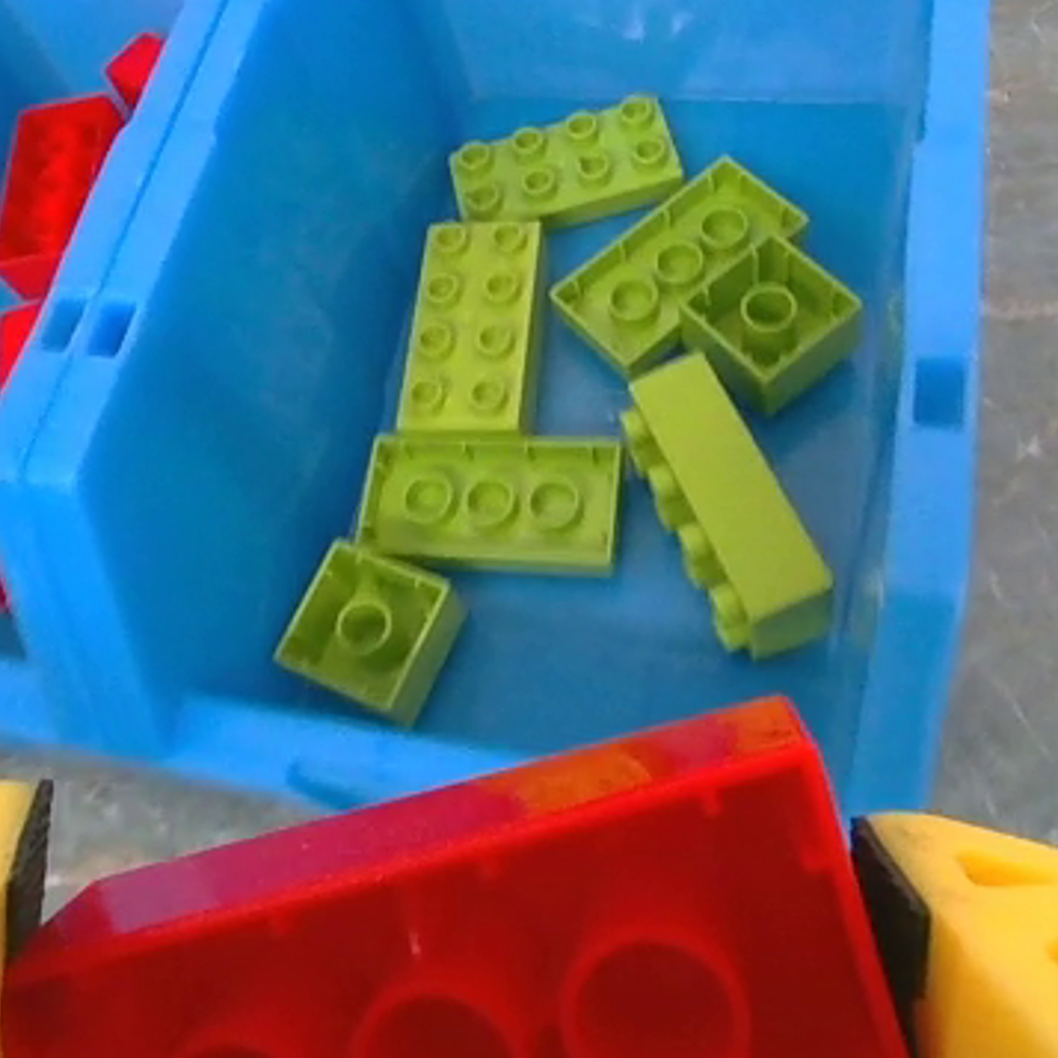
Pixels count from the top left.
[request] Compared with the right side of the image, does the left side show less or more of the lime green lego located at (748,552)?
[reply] Less
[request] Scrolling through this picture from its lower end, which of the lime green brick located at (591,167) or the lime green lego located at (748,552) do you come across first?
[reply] The lime green lego
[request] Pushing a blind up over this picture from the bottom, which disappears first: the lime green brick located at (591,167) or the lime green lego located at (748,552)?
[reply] The lime green lego
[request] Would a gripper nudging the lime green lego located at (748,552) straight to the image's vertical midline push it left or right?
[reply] Left
